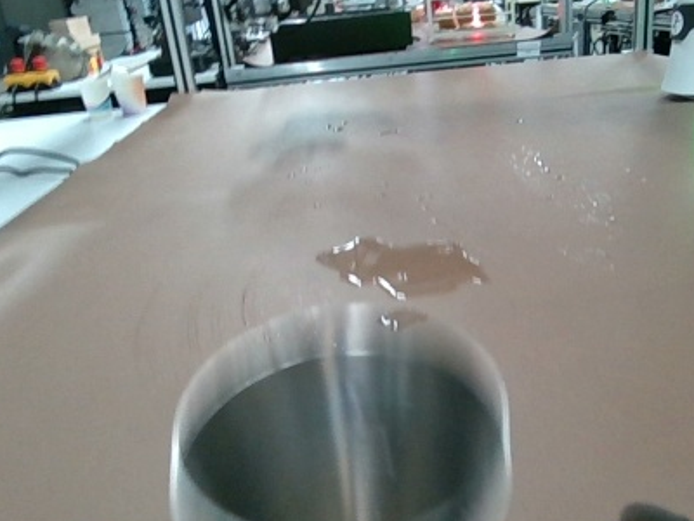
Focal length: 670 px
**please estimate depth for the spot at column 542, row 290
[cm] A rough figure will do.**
48 cm

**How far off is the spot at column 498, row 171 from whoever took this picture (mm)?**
784 mm

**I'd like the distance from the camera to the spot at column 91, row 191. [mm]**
910 mm

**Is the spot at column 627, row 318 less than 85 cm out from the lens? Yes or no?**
Yes

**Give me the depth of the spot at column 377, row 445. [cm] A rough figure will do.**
14 cm

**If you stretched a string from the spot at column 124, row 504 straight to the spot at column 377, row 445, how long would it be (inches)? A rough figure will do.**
9 in

